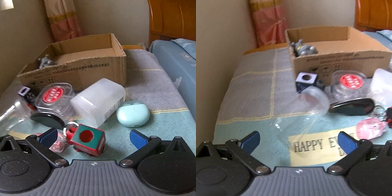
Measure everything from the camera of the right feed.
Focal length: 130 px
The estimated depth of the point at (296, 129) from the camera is 8.1 inches.
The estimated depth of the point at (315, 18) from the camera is 40.7 inches.
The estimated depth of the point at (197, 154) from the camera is 2.5 inches.
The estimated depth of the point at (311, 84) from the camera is 8.4 inches.
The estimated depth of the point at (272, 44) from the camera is 32.7 inches.
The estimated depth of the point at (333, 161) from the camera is 6.3 inches.
